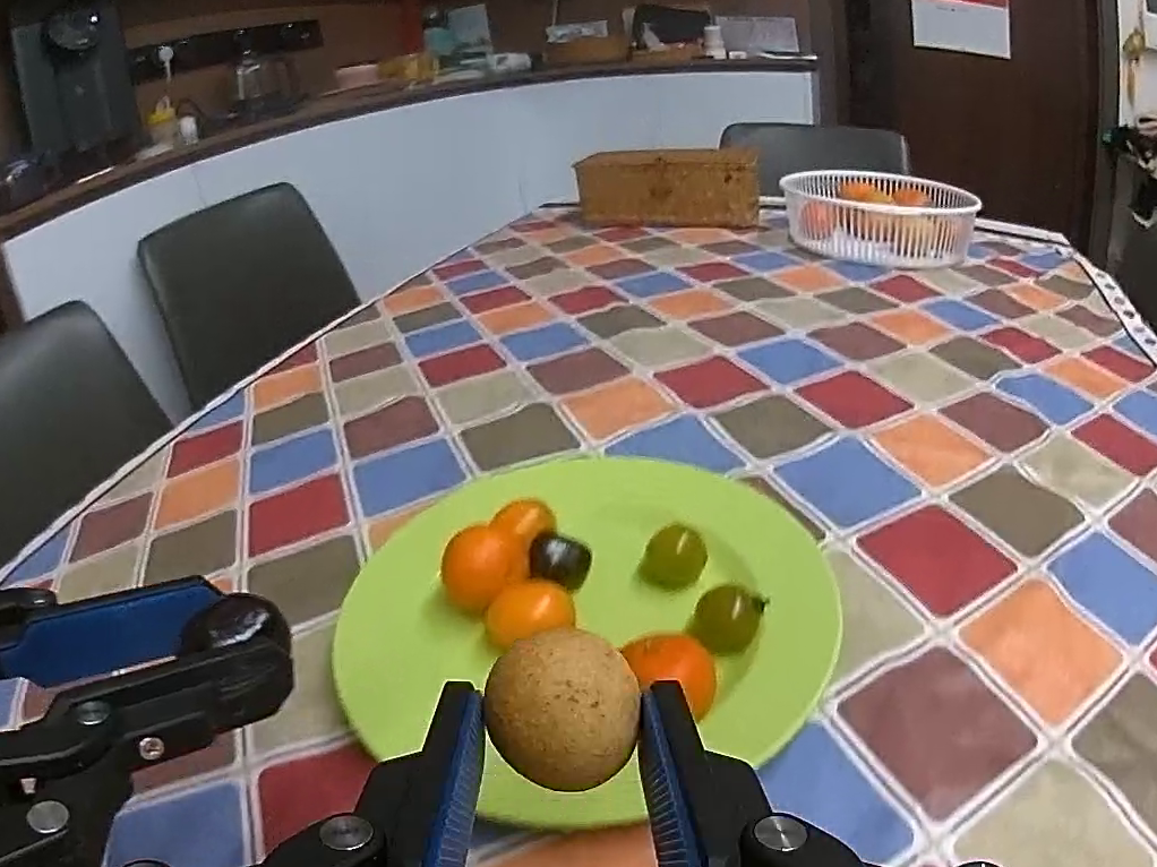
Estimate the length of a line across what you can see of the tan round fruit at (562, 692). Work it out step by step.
Actual span: about 2.9 cm
Endpoints: (562, 628), (562, 790)
Span in the image = 790 - 628 = 162 px
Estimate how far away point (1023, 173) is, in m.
1.709
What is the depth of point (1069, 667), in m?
0.244
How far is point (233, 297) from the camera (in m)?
1.017
